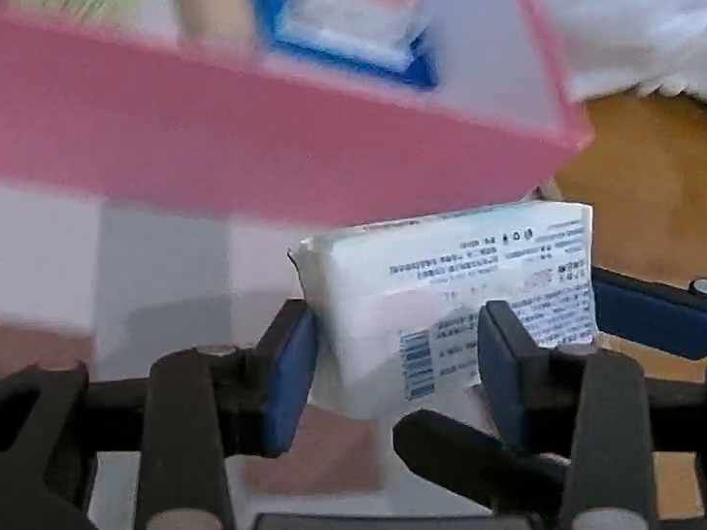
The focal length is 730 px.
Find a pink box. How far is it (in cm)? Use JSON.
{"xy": [133, 116], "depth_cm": 27.3}
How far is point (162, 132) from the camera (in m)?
0.285
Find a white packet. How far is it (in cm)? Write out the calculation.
Position in the image: (397, 292)
Opposite edges: (438, 217), (464, 390)
Span in the image = sqrt((464 - 438)**2 + (390 - 217)**2) = 175 px
True span ~ 3.7 cm
Depth = focal length * true span / span in the image = 730 * 3.7 / 175 = 15.4 cm
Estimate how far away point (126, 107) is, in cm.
26.7
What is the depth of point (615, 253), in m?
0.526
